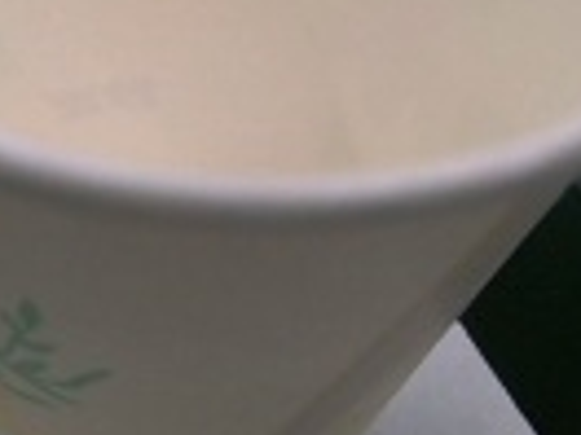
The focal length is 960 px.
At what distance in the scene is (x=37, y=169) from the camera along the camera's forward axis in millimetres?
44

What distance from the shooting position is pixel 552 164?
1.97 inches

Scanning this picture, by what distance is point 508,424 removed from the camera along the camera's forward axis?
5.30 inches

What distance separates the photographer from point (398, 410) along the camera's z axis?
133mm

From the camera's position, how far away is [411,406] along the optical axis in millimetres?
134

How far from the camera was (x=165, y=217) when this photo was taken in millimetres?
45
